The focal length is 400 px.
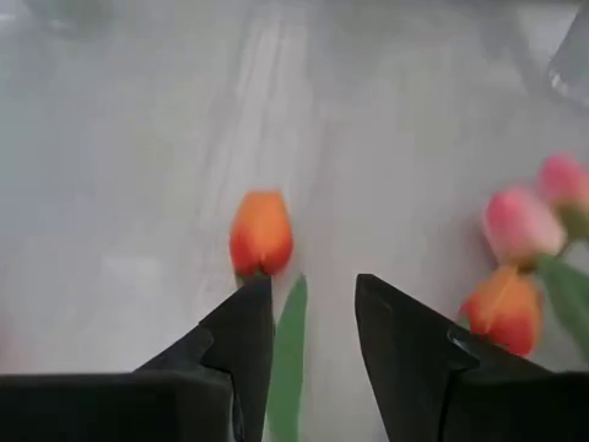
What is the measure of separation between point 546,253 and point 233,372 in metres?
0.194

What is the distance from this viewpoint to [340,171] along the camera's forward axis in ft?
0.848

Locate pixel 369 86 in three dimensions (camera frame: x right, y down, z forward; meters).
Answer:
(0.056, -0.101, 0.302)

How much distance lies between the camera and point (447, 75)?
12.24 inches

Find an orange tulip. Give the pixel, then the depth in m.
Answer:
(261,233), 0.200 m

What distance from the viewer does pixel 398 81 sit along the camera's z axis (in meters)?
0.305

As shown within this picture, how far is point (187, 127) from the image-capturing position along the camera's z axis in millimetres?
275

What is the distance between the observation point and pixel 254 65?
0.311 meters

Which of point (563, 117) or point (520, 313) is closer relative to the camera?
point (520, 313)

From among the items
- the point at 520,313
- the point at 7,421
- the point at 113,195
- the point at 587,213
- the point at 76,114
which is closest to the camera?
the point at 7,421

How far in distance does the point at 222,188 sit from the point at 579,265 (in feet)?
0.693

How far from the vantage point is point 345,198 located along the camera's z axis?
0.811 feet

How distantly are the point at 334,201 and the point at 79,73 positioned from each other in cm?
22.7

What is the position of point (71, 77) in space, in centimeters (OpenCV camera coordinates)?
(-17.3, -11.1, 29.9)

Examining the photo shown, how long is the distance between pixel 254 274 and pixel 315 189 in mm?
74

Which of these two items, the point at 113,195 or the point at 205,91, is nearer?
the point at 113,195

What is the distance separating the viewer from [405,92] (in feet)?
0.981

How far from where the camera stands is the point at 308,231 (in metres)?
0.234

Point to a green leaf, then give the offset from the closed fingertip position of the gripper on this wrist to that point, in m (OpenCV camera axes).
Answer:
[290, 350], offset (-0.008, 0.044, 0.086)
